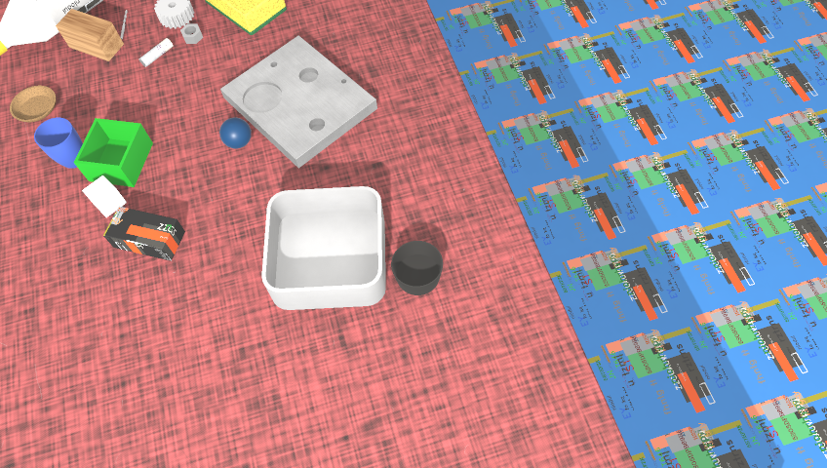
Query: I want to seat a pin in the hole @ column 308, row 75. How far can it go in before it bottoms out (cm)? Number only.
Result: 0.9
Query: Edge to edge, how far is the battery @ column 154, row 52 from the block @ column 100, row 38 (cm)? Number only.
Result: 4.7
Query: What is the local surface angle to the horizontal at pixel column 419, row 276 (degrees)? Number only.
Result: 0
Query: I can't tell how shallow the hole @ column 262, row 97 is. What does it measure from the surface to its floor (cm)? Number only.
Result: 0.5
